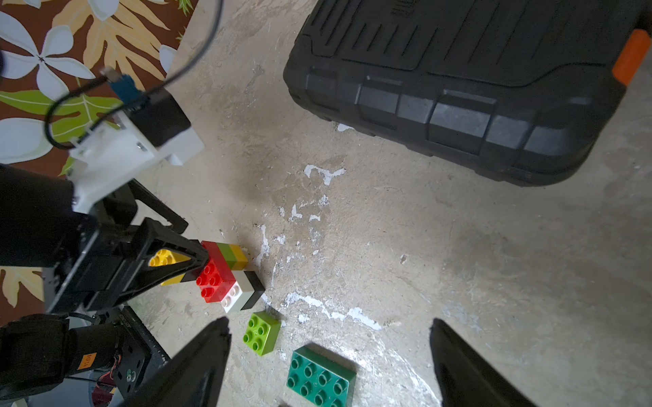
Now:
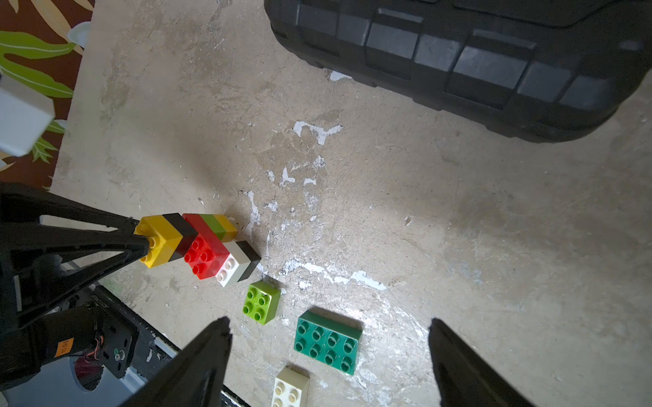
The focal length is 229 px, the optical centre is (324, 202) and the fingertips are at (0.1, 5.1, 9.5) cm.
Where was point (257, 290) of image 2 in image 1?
[258, 319]
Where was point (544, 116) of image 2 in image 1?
[516, 161]
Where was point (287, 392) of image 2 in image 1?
out of view
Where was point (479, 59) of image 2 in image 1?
[450, 113]
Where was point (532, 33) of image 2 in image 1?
[492, 91]
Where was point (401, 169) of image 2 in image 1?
[397, 208]
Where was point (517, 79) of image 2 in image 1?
[484, 129]
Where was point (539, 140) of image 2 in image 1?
[521, 184]
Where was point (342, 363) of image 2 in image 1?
[331, 405]
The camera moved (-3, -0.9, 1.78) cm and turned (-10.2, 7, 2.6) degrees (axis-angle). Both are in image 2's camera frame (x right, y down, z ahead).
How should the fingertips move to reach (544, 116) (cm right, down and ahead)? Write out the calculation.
Same point in image 1: (516, 161)
Lens distortion: small
Corrected for the turn = (516, 161) rotated by (10.2, -7, -2.6) degrees = (478, 115)
Disparity in x = 478 - 544 = -66 px
Pixels from centre = 478 - 324 = 154 px
Depth = (focal length × move right - pixels from centre × move ahead) / disparity = (229 × (-3) - 154 × 1.78) / (-66) = (-687 - 274.12) / (-66) = -961.12 / (-66) = 14.6 cm
Right of the camera ≈ 14.1 cm
Down from the camera ≈ -5.1 cm
From the fingertips = (right, down, depth) - fingertips = (14.1, -5.1, 14.6) - (0.1, 5.1, 9.5) = (14.0, -10.2, 5.1) cm
Would closing now pinch that exact spot? no
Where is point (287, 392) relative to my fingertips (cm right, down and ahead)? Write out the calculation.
Same point in image 1: out of view, so can't triangulate
Depth by eye ≈ 23.4 cm
Right of the camera ≈ -3.8 cm
Down from the camera ≈ 18.2 cm
From the fingertips = (right, down, depth) - fingertips = (-3.8, 18.2, 23.4) - (0.1, 5.1, 9.5) = (-3.9, 13.1, 13.9) cm
Would closing now pinch that exact spot? no
